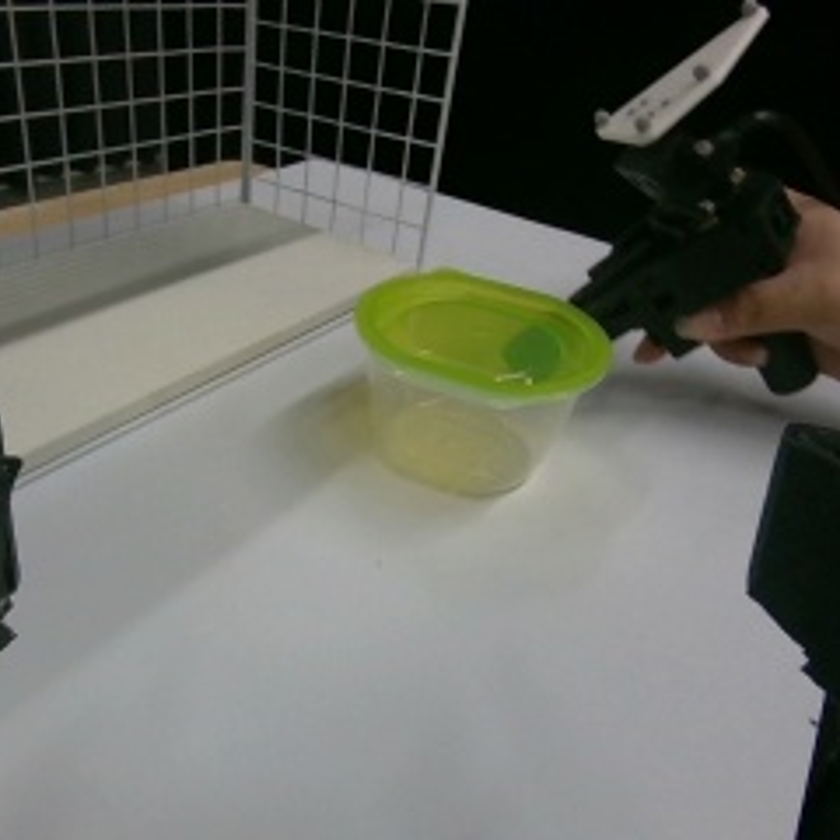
How do I get the container near <488, 407> to the location of the lid near <495, 341>? Answer in camera directions: left/right, up/down, forward/back. right: 2.0 cm, then up: 3.3 cm, then forward: 7.2 cm
Is the container near <488, 407> wider than a width of 20 cm? no
